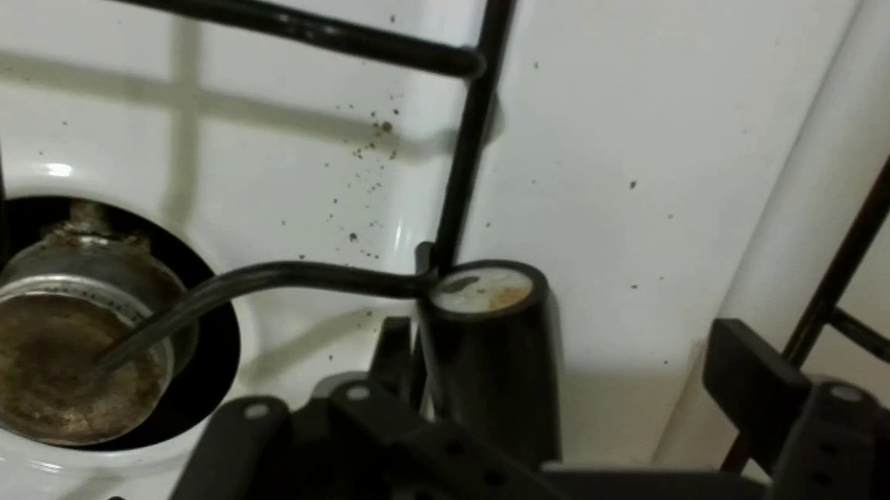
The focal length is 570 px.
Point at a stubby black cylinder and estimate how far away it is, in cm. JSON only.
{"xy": [486, 326], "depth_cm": 16.4}
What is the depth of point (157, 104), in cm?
17.1
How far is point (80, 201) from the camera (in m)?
0.184
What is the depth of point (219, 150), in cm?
17.9
